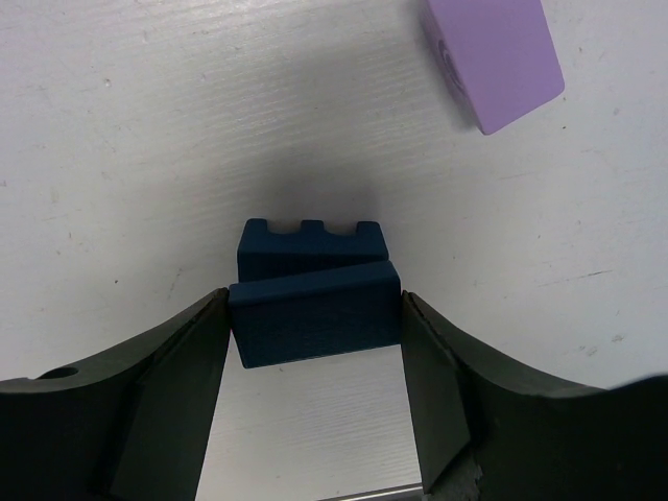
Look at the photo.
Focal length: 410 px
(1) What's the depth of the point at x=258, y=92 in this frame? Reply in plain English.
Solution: From where the picture was taken, the point at x=258, y=92 is about 15.4 centimetres away.
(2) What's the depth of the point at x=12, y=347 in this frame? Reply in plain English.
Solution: From where the picture was taken, the point at x=12, y=347 is about 20.8 centimetres away.
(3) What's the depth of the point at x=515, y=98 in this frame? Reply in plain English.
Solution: From where the picture was taken, the point at x=515, y=98 is about 13.6 centimetres away.
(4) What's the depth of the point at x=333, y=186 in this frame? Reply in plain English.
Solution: From where the picture was taken, the point at x=333, y=186 is about 17.4 centimetres away.
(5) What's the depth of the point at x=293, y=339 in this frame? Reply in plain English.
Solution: From where the picture was taken, the point at x=293, y=339 is about 14.7 centimetres away.
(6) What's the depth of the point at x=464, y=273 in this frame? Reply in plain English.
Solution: From where the picture was taken, the point at x=464, y=273 is about 20.1 centimetres away.
